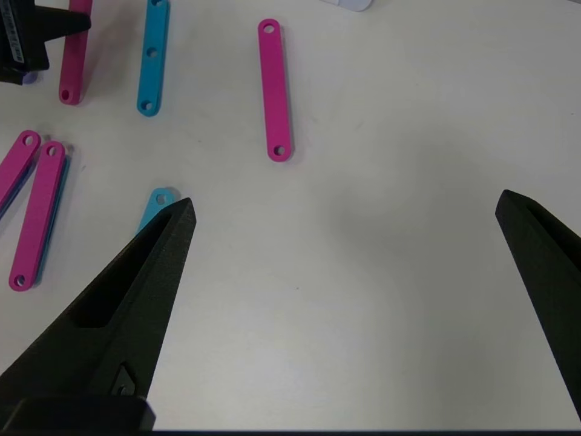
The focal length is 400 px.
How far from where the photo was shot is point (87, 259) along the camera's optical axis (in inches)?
13.66

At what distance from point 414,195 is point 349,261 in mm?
78

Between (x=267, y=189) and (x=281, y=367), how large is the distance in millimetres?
146

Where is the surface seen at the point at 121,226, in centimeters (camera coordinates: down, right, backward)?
(0.7, -14.5, -34.9)

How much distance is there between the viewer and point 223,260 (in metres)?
0.334

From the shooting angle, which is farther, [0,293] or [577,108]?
[0,293]

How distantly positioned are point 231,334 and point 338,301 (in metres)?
0.090

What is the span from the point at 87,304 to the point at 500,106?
0.355 m

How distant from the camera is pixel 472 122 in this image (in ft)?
1.090

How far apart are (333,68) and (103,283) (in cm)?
31.4

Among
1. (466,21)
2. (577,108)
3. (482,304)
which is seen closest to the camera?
(482,304)

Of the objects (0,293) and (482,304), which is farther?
(0,293)

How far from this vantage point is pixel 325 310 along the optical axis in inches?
12.48

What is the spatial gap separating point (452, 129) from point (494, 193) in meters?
0.065

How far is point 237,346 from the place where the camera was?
1.049 ft

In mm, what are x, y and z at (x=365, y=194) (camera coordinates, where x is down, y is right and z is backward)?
(-20, 64, -331)

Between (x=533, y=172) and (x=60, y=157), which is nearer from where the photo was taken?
(x=533, y=172)

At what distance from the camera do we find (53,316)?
342 millimetres

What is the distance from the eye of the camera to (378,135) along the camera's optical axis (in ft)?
1.111

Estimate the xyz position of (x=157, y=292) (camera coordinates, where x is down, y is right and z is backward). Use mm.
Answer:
(18, -32, -97)

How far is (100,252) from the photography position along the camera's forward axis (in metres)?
0.347

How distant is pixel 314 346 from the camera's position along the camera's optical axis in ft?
1.027

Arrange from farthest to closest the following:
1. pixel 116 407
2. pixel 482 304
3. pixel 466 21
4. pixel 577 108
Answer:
pixel 466 21 → pixel 577 108 → pixel 482 304 → pixel 116 407
